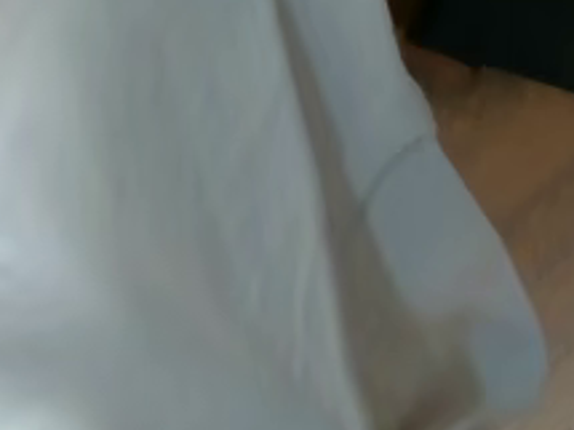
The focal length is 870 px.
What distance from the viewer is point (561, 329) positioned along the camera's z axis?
0.20m

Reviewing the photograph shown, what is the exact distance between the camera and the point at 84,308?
21.5 centimetres

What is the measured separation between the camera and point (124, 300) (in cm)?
21.2

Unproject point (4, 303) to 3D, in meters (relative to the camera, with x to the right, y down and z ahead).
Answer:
(-0.068, 0.021, 0.222)

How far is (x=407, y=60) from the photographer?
210 mm

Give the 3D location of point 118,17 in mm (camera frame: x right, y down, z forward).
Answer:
(-39, -47, 210)

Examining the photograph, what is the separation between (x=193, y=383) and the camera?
0.679 ft

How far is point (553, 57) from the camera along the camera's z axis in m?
0.20

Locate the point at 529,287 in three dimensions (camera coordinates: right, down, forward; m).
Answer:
(0.059, 0.018, 0.206)

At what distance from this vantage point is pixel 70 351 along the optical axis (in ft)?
0.71

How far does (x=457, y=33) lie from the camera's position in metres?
0.20

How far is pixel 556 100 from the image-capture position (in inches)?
7.94
